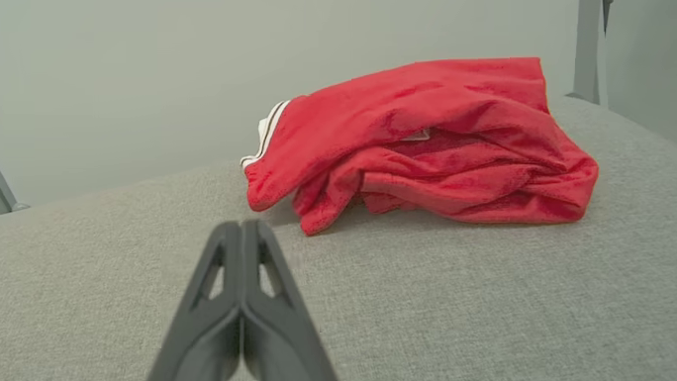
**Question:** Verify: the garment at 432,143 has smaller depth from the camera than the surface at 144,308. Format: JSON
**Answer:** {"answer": false}

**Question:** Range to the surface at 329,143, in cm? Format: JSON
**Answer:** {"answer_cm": 33}

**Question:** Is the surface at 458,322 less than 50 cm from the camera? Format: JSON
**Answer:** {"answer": true}

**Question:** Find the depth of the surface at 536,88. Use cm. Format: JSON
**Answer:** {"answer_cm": 35}

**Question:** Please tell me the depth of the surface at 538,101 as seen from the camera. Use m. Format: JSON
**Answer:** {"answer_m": 0.35}

